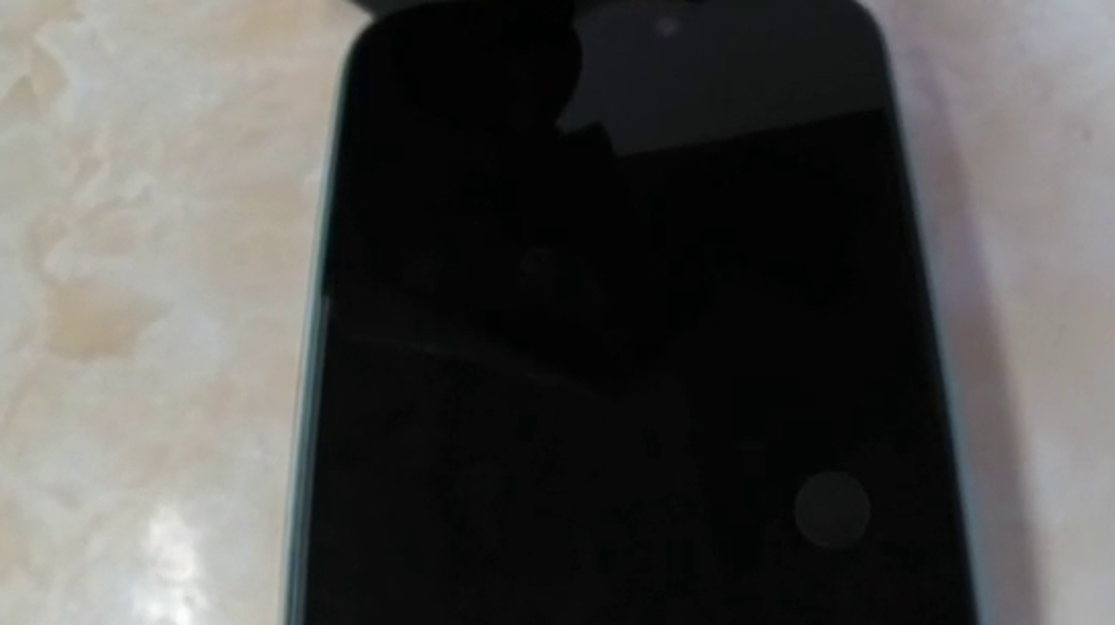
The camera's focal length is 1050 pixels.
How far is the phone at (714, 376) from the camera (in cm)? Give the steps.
Actual span ≈ 7.0 cm
Opposite edges: (305, 379), (941, 375)
Span in the image = sqrt((941 - 305)^2 + (379 - 375)^2) = 636 px
Depth = focal length * actual span / span in the image = 1050 * 7.0 / 636 = 11.6 cm
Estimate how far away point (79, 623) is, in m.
0.126
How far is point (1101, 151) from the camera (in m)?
0.161
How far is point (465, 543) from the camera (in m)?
0.106
